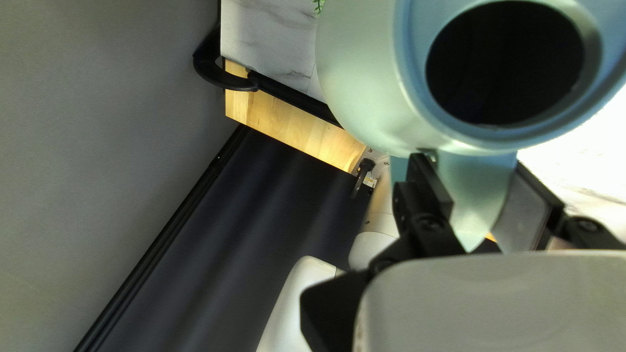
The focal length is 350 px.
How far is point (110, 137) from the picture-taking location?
0.461m

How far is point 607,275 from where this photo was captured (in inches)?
2.85

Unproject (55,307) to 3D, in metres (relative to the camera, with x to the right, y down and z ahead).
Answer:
(-0.391, 0.186, 0.530)

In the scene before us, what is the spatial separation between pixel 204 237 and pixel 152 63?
459 millimetres

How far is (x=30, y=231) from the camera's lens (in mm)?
405

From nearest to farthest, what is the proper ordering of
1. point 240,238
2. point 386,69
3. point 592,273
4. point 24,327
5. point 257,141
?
point 592,273
point 386,69
point 24,327
point 240,238
point 257,141

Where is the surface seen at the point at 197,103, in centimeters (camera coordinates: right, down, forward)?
(-21.9, -15.1, 65.9)

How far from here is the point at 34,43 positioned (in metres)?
0.305

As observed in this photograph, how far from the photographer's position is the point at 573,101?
0.381 feet

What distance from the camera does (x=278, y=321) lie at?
0.448 m

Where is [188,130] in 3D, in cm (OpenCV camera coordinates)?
(-24.2, -10.3, 67.7)

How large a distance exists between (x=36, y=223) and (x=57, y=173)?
0.216 feet

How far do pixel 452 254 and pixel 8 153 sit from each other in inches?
15.92

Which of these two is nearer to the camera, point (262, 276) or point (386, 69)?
point (386, 69)

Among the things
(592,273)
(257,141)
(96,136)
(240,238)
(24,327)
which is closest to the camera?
(592,273)

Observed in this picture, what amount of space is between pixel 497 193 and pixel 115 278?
743mm

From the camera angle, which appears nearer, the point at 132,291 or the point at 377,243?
the point at 377,243

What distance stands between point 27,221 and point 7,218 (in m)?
0.028

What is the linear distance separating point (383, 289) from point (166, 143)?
24.27 inches

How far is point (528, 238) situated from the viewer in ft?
0.373

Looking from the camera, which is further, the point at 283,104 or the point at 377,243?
the point at 283,104

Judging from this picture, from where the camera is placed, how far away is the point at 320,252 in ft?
2.841

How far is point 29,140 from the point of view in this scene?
1.133ft
